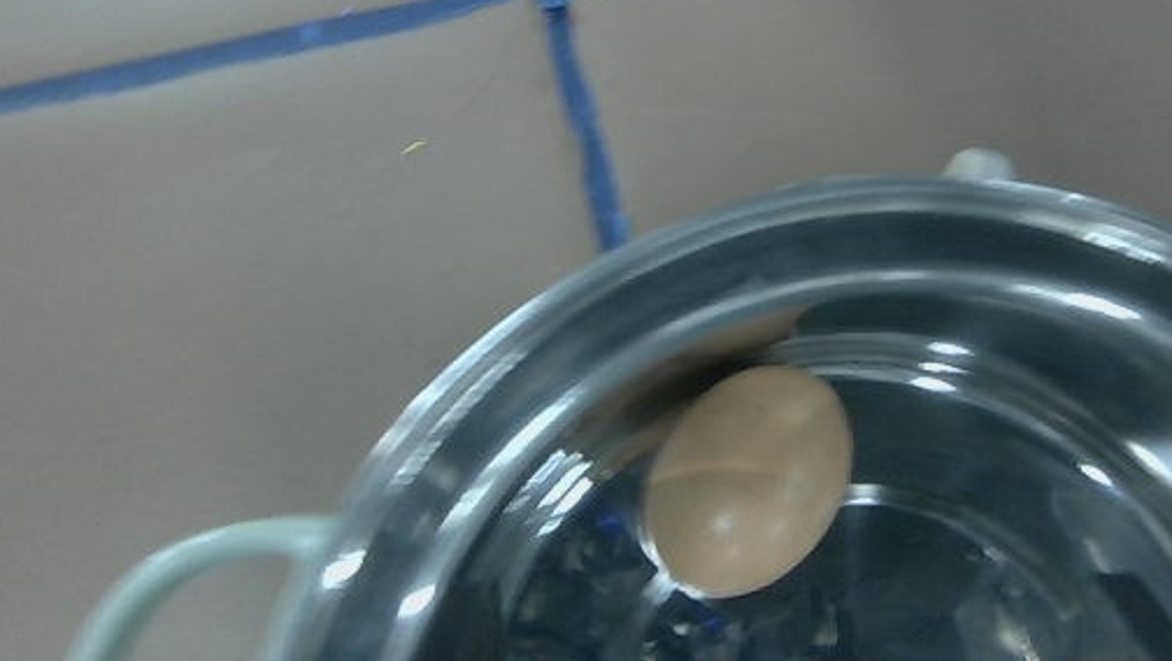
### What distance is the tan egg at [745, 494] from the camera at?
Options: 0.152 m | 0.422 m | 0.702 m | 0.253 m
0.253 m

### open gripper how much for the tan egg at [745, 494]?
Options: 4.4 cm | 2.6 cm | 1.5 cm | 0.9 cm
4.4 cm

